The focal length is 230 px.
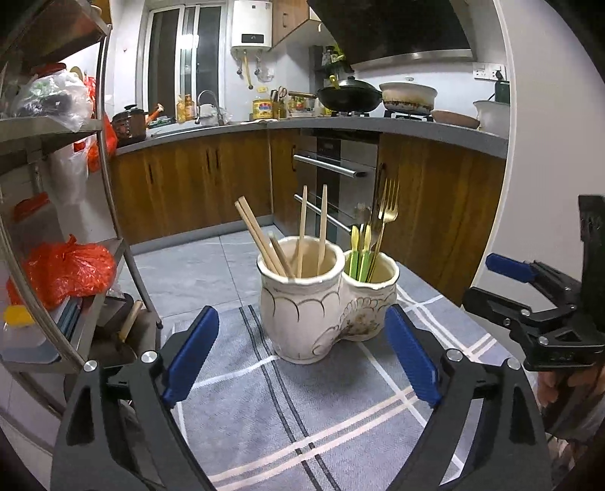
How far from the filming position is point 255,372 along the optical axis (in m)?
0.244

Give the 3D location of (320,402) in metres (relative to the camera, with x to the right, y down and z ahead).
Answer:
(0.022, 0.167, 0.210)

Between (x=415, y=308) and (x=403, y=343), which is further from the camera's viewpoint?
(x=415, y=308)

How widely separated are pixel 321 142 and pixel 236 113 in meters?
1.286

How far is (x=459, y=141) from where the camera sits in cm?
36.4

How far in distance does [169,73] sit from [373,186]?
2092 mm

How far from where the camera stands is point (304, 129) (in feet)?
3.381

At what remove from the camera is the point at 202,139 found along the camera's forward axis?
1.295m

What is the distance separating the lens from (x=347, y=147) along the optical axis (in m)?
0.767

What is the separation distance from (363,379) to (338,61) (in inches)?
68.58

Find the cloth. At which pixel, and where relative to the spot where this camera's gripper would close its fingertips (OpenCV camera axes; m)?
(265, 416), offset (-0.036, 0.141, 0.064)

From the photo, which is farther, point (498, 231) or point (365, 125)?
point (365, 125)

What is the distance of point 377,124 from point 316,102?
1.286 meters

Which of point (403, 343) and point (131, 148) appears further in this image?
point (131, 148)

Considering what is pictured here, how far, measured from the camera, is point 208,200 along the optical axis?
1501mm

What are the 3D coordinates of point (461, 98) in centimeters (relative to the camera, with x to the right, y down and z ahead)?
(74.8, -69.0, 70.6)

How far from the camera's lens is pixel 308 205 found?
1055 millimetres

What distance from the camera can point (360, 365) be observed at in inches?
9.91
